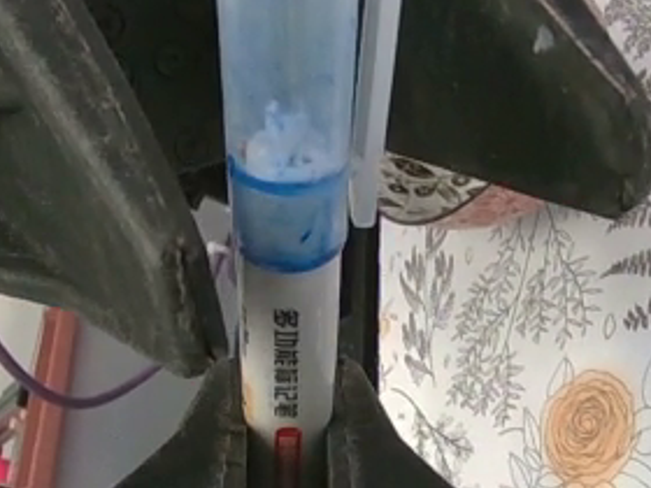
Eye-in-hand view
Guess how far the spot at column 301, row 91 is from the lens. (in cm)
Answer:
7.8cm
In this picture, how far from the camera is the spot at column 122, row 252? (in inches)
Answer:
3.2in
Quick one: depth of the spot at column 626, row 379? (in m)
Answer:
0.304m
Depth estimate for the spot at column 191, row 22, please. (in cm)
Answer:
15.1cm
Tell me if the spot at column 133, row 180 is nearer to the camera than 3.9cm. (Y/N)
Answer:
N
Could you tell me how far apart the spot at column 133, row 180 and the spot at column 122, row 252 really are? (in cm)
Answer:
0.7cm
